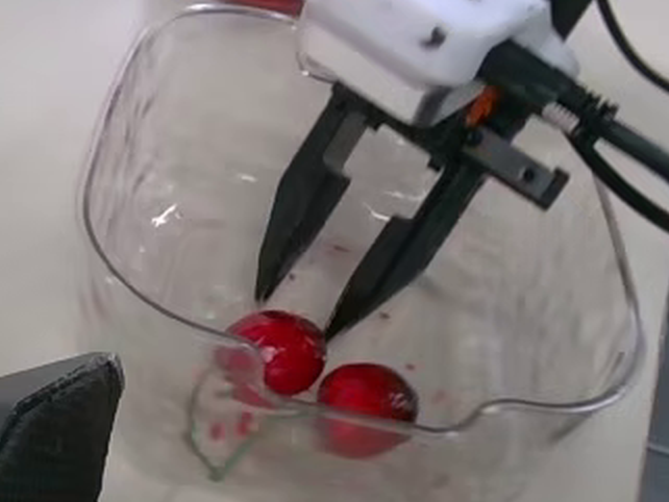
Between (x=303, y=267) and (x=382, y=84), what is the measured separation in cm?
12.5

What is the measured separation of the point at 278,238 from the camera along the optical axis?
0.272 m

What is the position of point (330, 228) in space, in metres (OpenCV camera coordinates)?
(-0.002, -0.008, 0.324)

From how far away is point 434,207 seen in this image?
25.3cm

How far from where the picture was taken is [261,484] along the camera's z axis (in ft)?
0.786

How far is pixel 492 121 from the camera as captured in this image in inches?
9.25

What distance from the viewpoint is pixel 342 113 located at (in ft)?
0.853

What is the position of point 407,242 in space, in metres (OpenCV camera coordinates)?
(0.023, -0.002, 0.260)

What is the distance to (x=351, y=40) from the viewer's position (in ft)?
0.621

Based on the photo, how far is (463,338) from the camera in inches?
12.04

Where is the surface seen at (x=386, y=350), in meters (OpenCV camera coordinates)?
(0.018, 0.036, 0.290)

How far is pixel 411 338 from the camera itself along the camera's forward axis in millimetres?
298

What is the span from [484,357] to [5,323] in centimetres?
16.6

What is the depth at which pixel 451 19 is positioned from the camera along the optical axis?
182 millimetres

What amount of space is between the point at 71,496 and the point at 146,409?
0.556 ft
